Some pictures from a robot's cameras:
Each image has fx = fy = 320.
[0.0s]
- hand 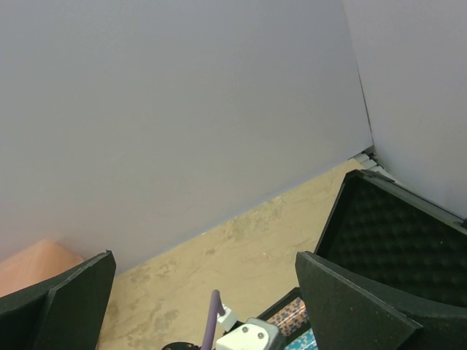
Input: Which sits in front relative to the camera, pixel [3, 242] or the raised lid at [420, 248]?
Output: raised lid at [420, 248]
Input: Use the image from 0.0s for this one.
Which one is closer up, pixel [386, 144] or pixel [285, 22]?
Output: pixel [285, 22]
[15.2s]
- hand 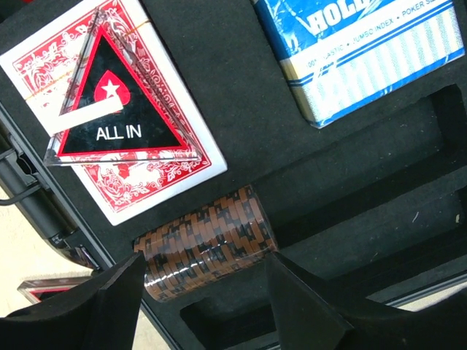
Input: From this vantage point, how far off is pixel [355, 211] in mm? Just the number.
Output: 169
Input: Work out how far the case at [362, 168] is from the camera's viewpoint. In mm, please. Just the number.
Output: 180
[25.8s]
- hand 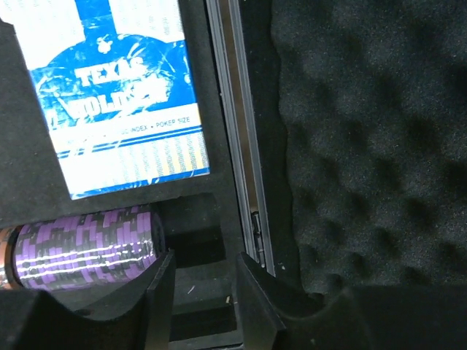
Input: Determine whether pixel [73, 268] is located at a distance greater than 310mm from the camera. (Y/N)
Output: N
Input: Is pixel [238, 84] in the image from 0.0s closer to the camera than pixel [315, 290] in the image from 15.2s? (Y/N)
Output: N
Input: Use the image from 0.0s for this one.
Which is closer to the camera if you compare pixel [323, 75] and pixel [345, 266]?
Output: pixel [345, 266]
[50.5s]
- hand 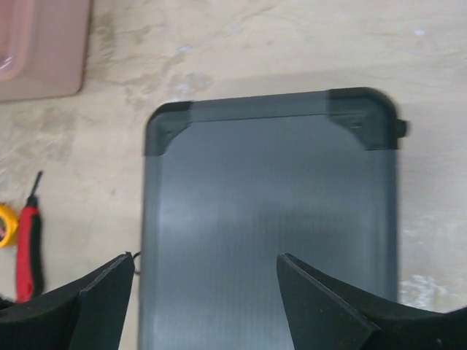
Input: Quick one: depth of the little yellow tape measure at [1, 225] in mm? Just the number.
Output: 450
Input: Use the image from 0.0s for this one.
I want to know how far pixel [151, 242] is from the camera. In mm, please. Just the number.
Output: 782
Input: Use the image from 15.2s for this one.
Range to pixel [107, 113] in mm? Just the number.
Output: 130
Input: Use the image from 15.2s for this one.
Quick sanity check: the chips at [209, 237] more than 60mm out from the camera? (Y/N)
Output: Y
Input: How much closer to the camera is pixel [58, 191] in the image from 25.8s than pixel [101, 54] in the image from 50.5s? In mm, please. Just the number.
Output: 295
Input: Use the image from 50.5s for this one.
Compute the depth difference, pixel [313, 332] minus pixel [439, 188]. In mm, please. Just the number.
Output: -209
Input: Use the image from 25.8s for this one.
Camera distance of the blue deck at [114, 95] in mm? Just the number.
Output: 129
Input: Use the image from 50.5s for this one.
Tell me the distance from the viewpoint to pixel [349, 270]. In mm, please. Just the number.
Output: 232
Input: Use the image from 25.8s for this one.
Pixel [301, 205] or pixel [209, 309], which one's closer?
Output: pixel [301, 205]
